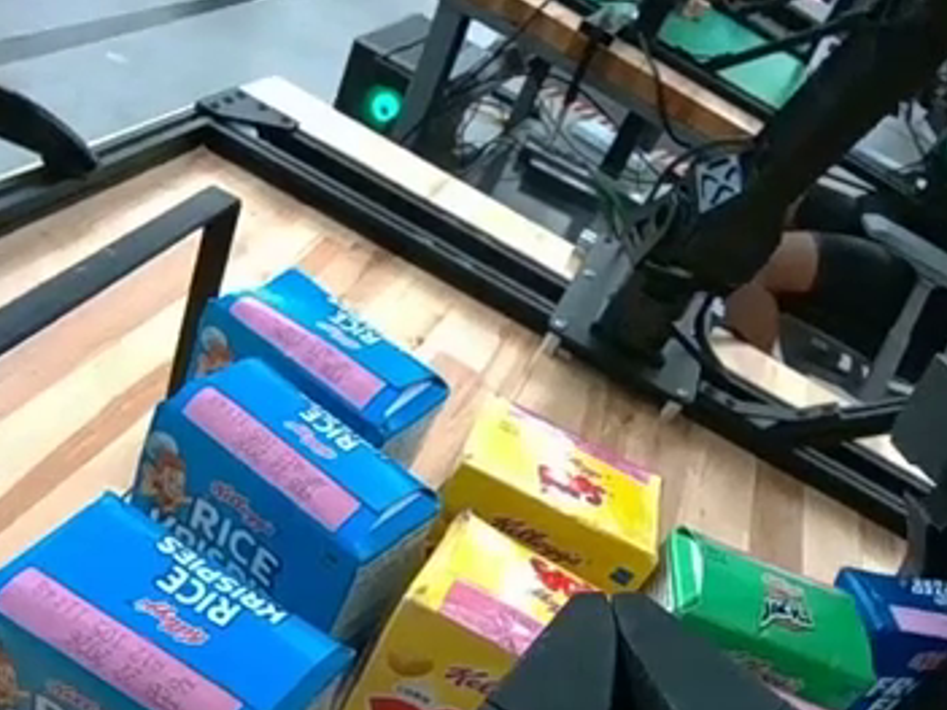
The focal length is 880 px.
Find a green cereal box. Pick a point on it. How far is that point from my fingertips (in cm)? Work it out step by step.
Where the fingertips would meet: pixel (618, 636), depth ≈ 11.0 cm
Green cereal box: pixel (781, 622), depth ≈ 27.8 cm
Forward = object depth − fingertip depth = 27.8 − 11.0 = 16.8 cm
Right of the fingertips ≈ 6.7 cm
Down from the fingertips ≈ 2.5 cm
Total distance = √(forward² + right² + down²) = √(16.8² + 6.7² + 2.5²) = 18.3 cm
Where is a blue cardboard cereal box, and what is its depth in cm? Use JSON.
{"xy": [149, 681], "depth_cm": 17.5}
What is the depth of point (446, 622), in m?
0.23
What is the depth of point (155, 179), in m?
0.61
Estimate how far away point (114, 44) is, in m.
2.57
